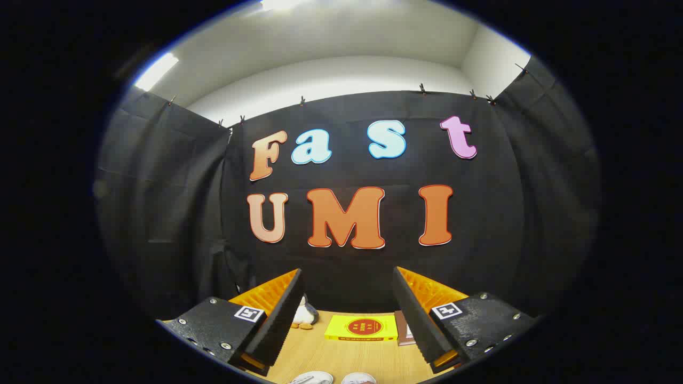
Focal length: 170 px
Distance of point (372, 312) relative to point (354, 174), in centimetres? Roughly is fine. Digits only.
79
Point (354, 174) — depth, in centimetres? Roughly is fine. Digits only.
78
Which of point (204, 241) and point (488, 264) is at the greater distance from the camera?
point (204, 241)
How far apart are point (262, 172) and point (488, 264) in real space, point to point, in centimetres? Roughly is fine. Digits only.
134
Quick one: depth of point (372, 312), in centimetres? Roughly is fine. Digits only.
69
